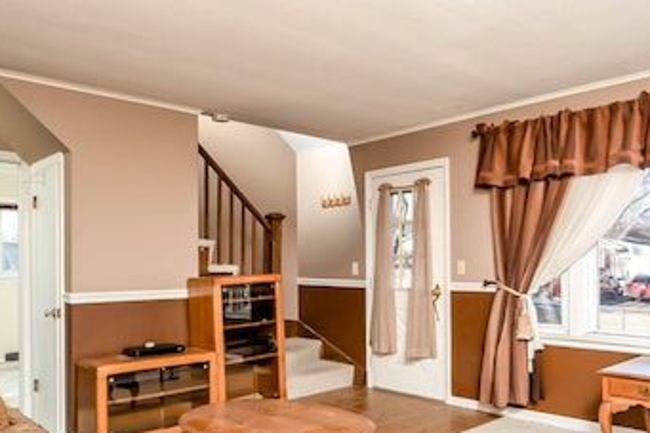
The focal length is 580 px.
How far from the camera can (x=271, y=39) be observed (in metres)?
3.25

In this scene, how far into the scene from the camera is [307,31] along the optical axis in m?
3.12

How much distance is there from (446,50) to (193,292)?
253 centimetres

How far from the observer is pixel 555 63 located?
340cm

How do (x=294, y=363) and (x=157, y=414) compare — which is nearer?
(x=157, y=414)

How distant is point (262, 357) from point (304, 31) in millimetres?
2560

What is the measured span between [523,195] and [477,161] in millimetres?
537

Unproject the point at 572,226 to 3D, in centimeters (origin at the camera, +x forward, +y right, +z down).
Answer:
(373, 169, 6)

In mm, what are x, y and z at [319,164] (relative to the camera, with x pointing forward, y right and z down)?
(6647, -18, -554)

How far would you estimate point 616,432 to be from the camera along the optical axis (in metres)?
3.47

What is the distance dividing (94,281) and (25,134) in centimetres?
114

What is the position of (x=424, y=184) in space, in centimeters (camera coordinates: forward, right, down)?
(489, 86, -27)

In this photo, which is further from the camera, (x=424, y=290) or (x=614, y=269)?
(x=424, y=290)

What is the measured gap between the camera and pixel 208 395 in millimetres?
4150

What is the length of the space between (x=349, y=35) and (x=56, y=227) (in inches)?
97.8

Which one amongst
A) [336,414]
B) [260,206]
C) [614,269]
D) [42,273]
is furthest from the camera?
[260,206]

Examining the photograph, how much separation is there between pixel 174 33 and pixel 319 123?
1.99m

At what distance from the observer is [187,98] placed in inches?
175

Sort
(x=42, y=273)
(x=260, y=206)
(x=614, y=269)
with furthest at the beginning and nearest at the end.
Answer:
1. (x=260, y=206)
2. (x=42, y=273)
3. (x=614, y=269)

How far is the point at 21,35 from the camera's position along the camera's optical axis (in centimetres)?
338

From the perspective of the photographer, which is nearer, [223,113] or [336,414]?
[336,414]

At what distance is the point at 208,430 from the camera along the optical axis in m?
2.80

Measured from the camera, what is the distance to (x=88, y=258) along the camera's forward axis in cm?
418
